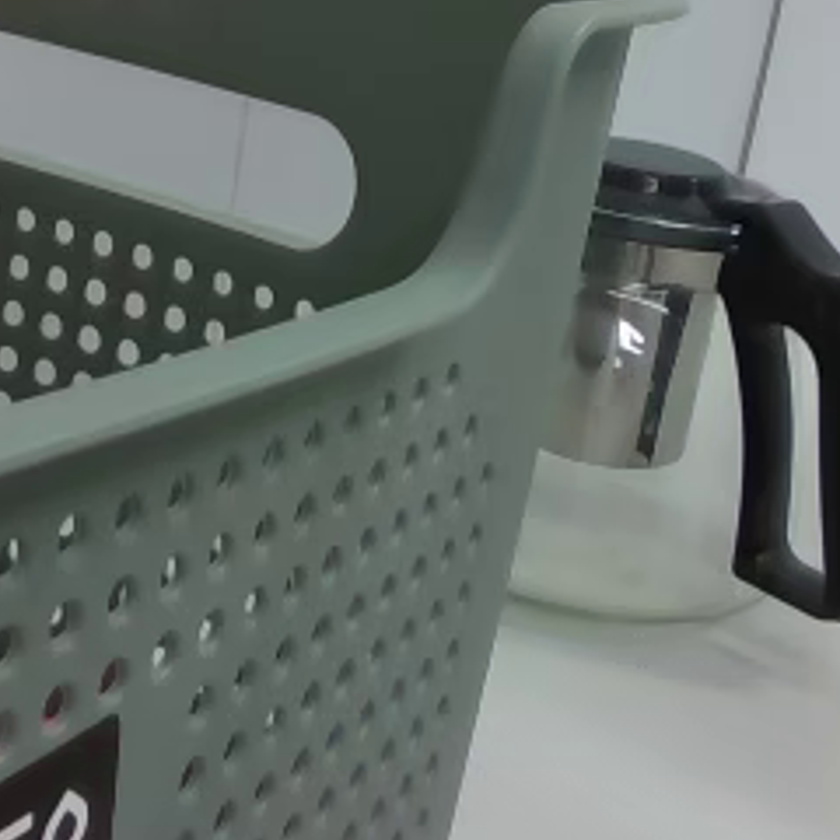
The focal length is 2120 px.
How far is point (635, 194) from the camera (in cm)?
56.5
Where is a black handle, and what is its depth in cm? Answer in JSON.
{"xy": [789, 278], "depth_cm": 55.0}
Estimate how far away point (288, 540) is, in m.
0.274
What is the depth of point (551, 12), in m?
0.300
